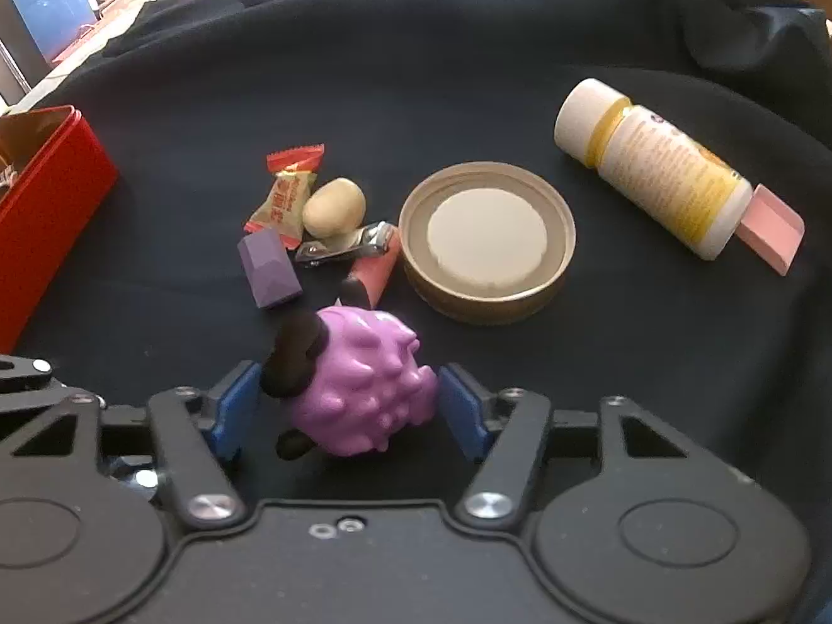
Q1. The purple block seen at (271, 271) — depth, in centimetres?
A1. 21.2 cm

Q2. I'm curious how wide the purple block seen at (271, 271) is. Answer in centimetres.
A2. 2.2 cm

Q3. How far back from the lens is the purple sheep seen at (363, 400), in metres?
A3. 0.126 m

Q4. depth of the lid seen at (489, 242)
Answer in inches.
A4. 7.6 in

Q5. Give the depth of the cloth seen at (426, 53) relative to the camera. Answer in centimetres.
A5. 29.3 cm

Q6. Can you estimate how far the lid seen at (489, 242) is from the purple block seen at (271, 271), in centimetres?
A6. 9.7 cm

